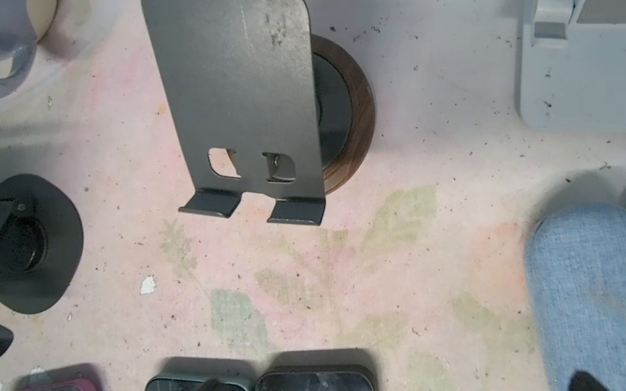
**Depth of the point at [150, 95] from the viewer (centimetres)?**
About 27.0 cm

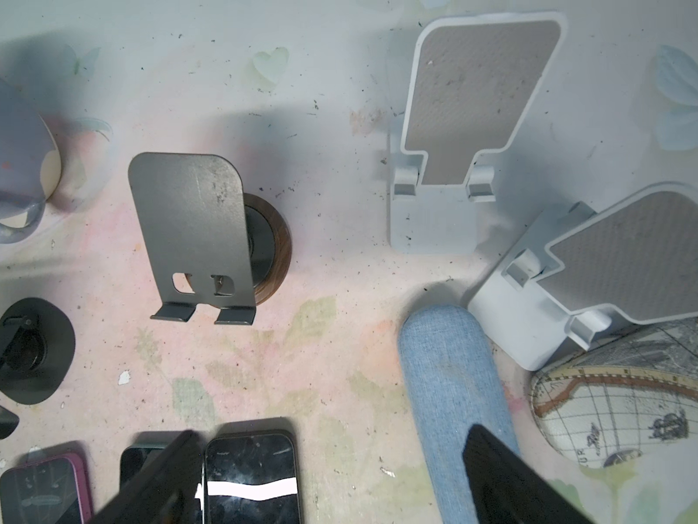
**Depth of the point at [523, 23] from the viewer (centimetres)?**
About 13.7 cm

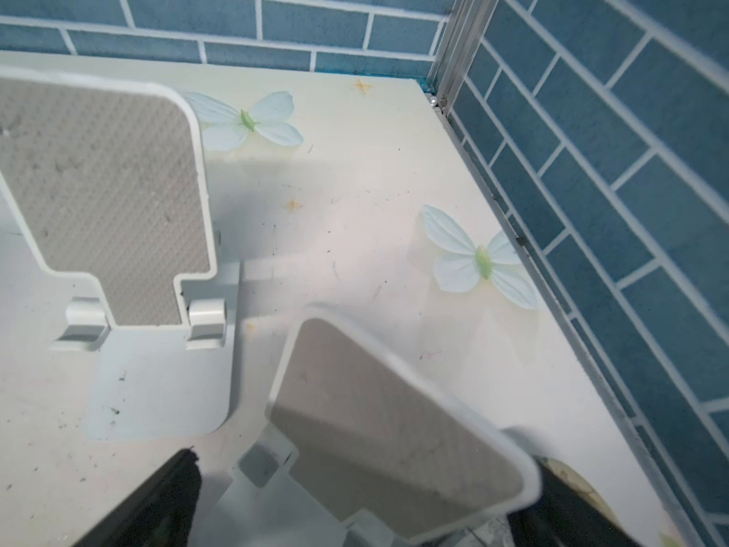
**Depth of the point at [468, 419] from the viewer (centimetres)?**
About 6.5 cm

